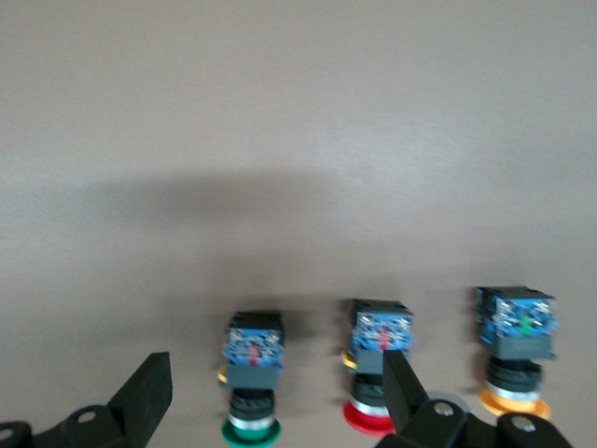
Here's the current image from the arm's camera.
Along the camera's viewing axis, the point at column 74, row 317 is 9.5 inches out.
The camera is separated from the yellow-capped button at column 515, row 355 by 8.5 inches.
In this image, the depth of the point at column 99, row 56 is roughly 8.7 inches.
The z-distance from the camera to the red-capped button at column 373, row 374 is 8.7 inches.
As the crow flies, the yellow-capped button at column 515, row 355 to the red-capped button at column 373, row 374 is 3.4 inches.
The point at column 331, row 319 has a depth from the camera of 9.5 inches.
The depth of the point at column 326, row 354 is 9.6 inches.
The point at column 216, row 228 lies at roughly 9.2 inches from the camera.
